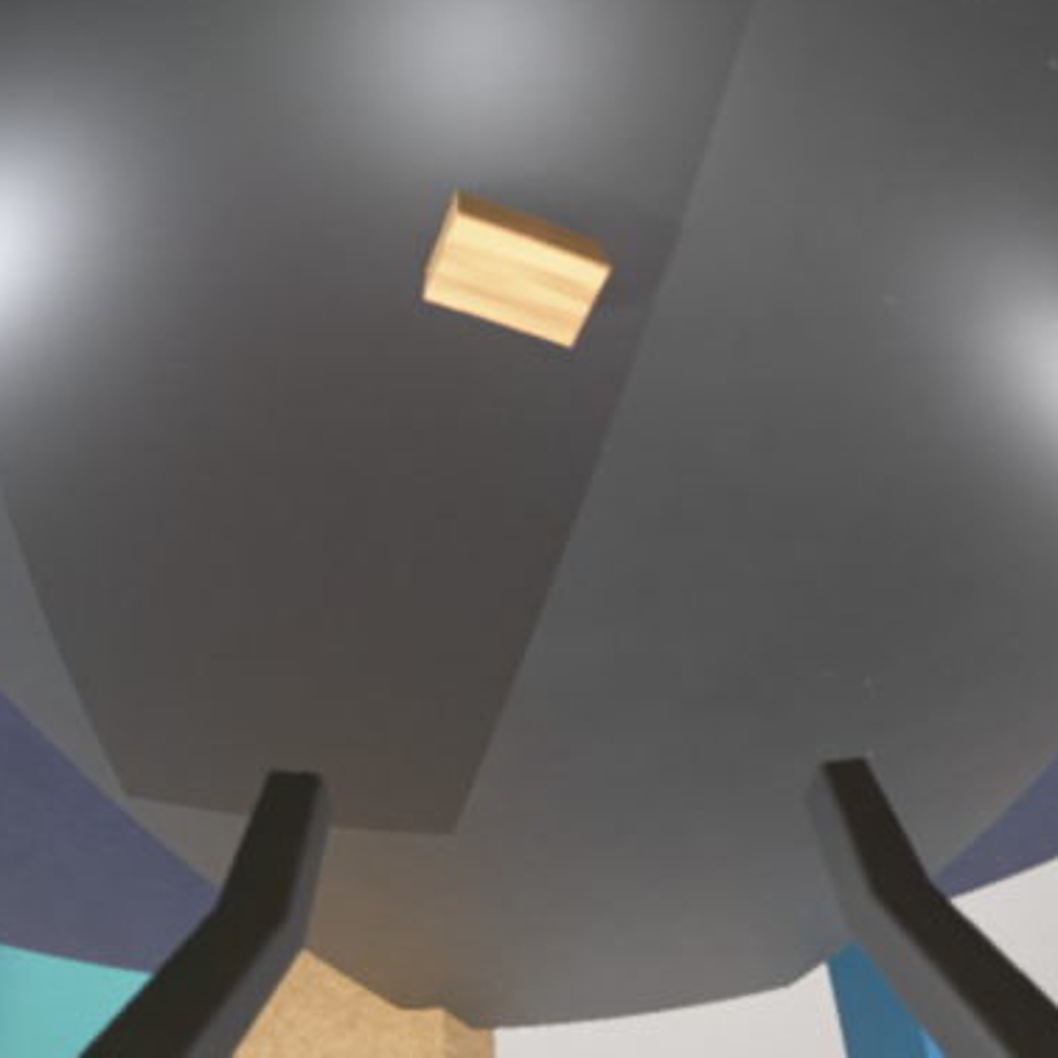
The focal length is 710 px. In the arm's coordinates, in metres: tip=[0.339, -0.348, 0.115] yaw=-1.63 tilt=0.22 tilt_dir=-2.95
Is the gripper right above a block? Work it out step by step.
Block: at (514, 270)
Going straight down, the gripper lands at: (519, 364)
Gap right in the image ≈ -0.002 m
Gap up in the image ≈ 0.036 m
Image right, in the arm's axes = (cos(yaw), sin(yaw)) = (cos(-1.63), sin(-1.63)) = (-0.059, -0.998)
Image up, in the arm's axes = (-sin(yaw), cos(yaw)) = (0.998, -0.059)
Move = gap right · image right + gap up · image up = -0.002 · (-0.059, -0.998) + 0.036 · (0.998, -0.059) = (0.036, 0.000) m
New position = tip + move = (0.339, -0.348) + (0.036, 0.000) = (0.375, -0.348) m
Distance to move = √(0.036² + 0.000²) = 0.036 m
Lined up (within 0.02 m)? 0.036 ≥ 0.02, so no
